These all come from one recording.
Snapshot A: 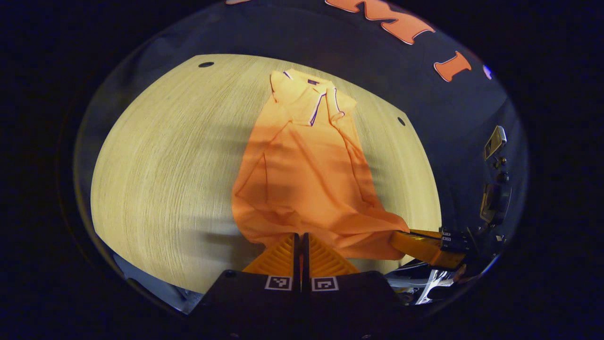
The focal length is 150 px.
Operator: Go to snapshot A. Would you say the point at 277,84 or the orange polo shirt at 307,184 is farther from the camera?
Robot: the point at 277,84
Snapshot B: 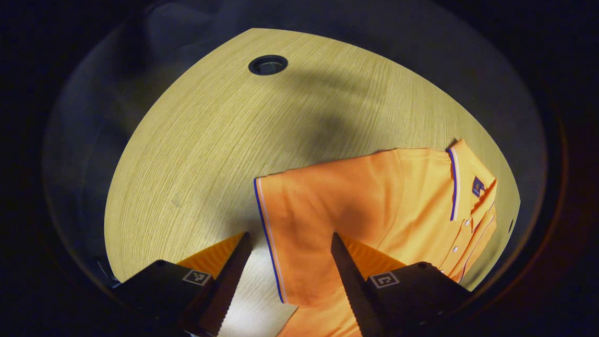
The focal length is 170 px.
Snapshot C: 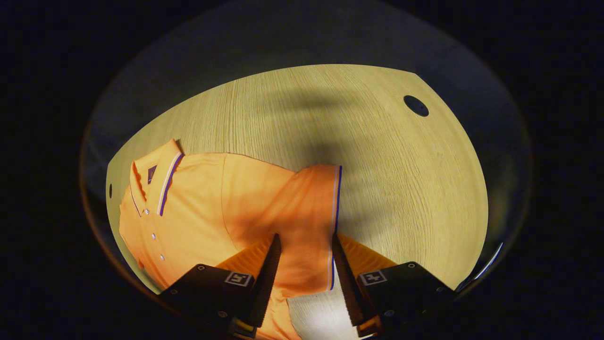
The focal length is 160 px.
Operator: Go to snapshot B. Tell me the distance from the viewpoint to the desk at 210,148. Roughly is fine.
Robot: approx. 165 mm
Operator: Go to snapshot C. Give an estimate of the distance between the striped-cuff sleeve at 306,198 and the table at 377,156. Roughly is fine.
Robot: approx. 95 mm
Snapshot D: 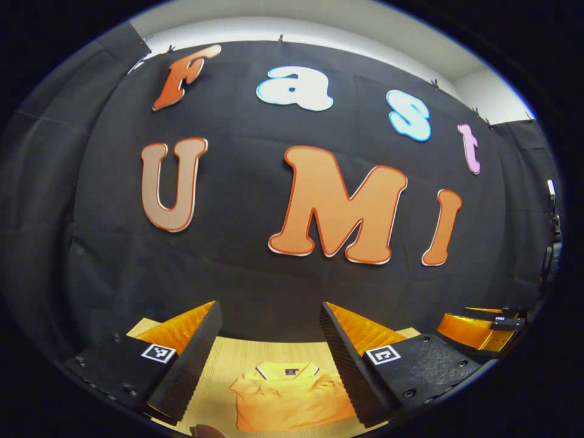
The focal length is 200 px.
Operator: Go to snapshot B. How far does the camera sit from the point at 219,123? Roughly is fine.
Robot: approx. 175 mm
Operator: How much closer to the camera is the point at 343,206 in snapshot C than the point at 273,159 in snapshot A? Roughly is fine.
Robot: 93 mm
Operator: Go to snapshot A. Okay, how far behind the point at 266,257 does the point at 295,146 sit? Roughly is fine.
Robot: approx. 165 mm
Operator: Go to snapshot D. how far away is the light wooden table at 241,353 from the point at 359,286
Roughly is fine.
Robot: approx. 457 mm
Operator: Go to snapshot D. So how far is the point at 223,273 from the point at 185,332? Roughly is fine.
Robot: approx. 467 mm
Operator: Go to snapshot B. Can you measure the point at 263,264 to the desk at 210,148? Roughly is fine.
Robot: approx. 148 mm
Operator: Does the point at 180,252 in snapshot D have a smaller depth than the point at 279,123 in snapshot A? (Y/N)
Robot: N
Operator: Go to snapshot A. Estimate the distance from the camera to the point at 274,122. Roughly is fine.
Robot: approx. 264 mm
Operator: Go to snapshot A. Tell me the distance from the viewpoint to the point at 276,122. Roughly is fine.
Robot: approx. 265 mm
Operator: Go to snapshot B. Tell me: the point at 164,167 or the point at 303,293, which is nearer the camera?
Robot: the point at 303,293
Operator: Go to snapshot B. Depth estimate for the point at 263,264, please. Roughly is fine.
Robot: approx. 133 mm
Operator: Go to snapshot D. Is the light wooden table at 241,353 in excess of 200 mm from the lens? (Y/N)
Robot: Y
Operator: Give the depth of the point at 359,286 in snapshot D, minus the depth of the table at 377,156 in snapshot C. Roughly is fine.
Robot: 391 mm
